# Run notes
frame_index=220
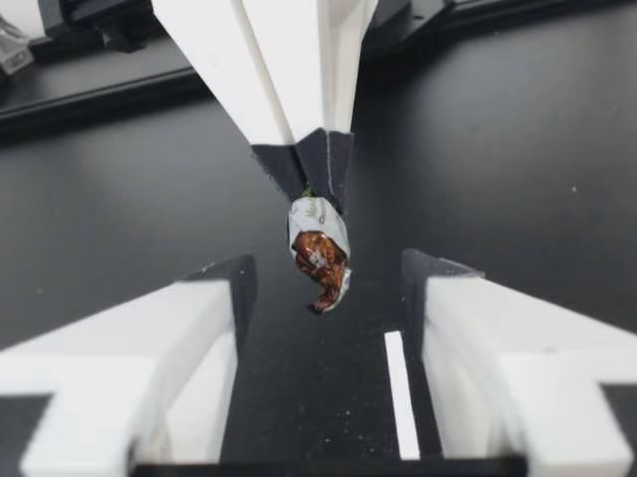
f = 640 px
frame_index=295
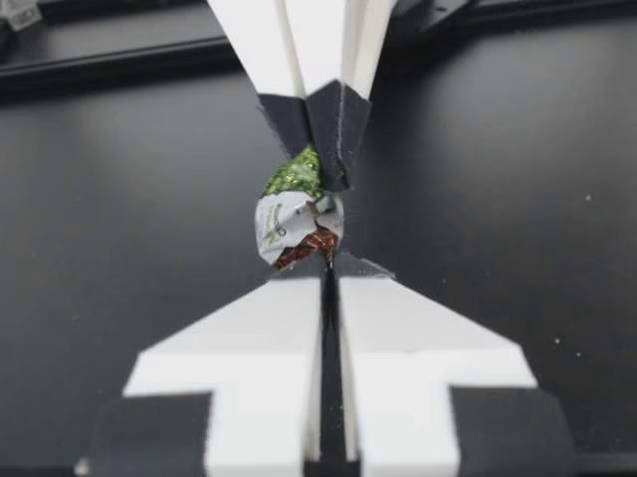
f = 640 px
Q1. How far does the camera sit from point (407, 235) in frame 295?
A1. 40.7 cm.

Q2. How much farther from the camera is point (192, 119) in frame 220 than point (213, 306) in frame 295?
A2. 19.9 cm.

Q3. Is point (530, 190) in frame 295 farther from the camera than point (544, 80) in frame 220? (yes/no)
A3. No.

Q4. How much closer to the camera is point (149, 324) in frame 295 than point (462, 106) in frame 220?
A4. 11.8 cm.

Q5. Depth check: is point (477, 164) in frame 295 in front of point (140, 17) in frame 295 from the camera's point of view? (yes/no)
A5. Yes.

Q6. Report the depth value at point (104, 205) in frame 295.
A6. 48.0 cm.

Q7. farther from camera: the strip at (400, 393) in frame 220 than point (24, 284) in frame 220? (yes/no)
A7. No.

